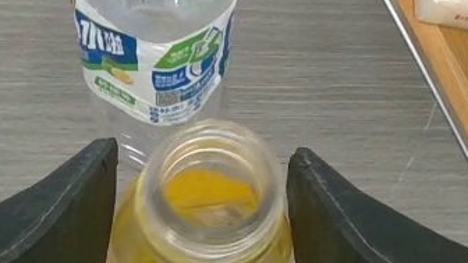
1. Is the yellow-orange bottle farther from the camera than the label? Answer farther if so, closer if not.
Closer.
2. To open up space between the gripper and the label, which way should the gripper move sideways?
Right.
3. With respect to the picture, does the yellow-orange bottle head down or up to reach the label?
Up.
